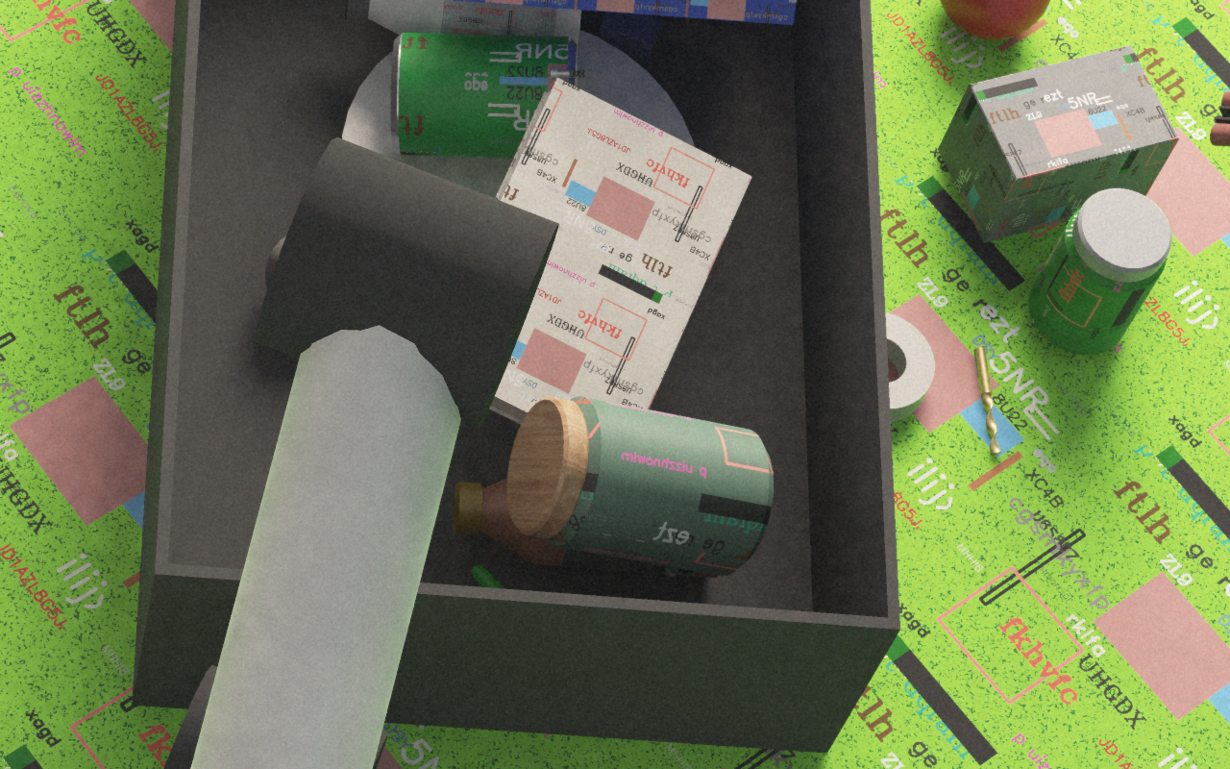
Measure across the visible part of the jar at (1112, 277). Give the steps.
Physical size ≈ 6.3 cm
Edges: (1055, 246), (1147, 297)
Apparent size = √((1147 − 1055)² + (297 − 246)²) = 105 px
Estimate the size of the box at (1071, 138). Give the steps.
Physical size ≈ 14.0 cm
Edges: (948, 171), (1166, 114)
Apparent size = √((1166 − 948)² + (171 − 114)²) = 225 px
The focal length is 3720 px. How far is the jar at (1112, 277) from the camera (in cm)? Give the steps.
Distance from the camera = focal length × physical size ÷ apparent size = 3720 × 6.3 ÷ 105 = 223.2 cm
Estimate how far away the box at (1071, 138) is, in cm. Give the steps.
Distance from the camera = focal length × physical size ÷ apparent size = 3720 × 14.0 ÷ 225 = 231.5 cm
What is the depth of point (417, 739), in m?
2.104
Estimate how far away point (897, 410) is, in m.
2.249
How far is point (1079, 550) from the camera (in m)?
2.243
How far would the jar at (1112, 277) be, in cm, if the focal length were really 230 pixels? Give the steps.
Distance from the camera = focal length × physical size ÷ apparent size = 230 × 6.3 ÷ 105 = 13.8 cm
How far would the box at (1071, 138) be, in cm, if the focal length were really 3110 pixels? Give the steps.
Distance from the camera = focal length × physical size ÷ apparent size = 3110 × 14.0 ÷ 225 = 193.5 cm
